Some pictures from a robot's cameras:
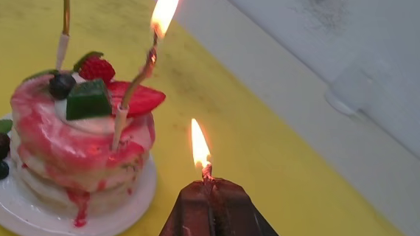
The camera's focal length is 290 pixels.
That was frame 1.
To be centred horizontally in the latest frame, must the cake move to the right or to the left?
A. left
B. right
B
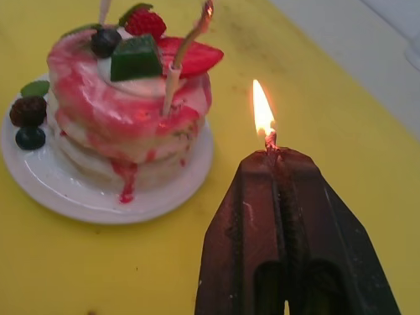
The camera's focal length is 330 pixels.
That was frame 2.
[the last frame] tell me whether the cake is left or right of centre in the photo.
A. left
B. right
A
